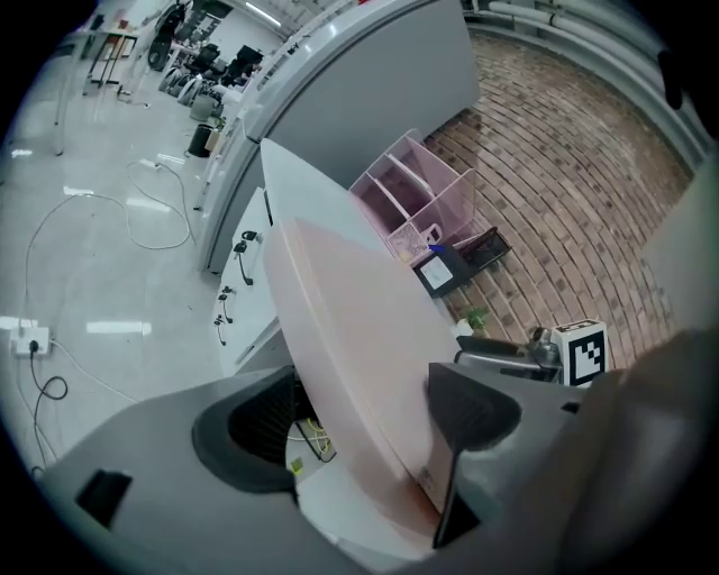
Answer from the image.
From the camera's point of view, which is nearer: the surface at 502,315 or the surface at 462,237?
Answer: The surface at 502,315 is closer.
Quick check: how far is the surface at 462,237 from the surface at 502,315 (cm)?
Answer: Estimated: 32.1 cm.
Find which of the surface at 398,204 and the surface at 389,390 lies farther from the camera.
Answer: The surface at 398,204 is deeper.
